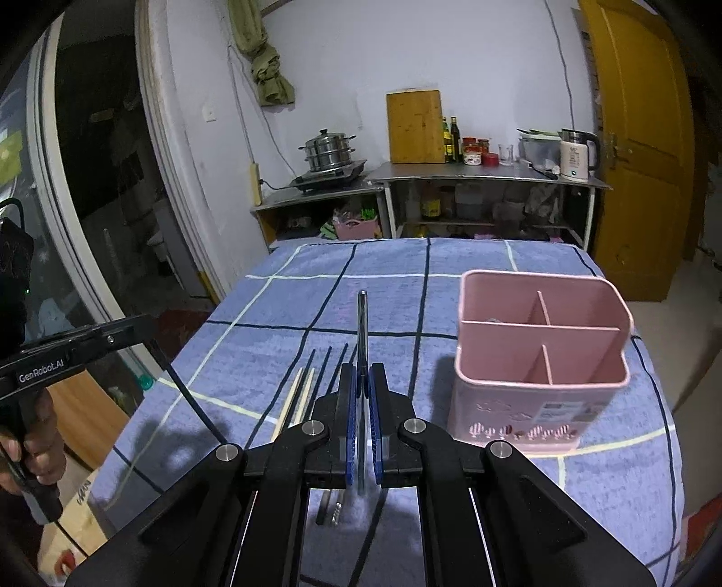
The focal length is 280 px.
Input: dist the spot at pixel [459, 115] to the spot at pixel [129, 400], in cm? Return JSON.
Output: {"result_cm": 211.0}
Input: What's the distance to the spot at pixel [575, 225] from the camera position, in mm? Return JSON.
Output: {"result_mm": 1132}
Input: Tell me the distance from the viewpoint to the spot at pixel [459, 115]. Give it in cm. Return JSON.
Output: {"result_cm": 119.9}
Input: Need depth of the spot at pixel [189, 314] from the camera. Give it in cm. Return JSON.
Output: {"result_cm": 189.0}
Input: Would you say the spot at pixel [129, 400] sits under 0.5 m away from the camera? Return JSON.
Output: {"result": false}
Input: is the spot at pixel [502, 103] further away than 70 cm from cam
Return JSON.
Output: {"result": true}
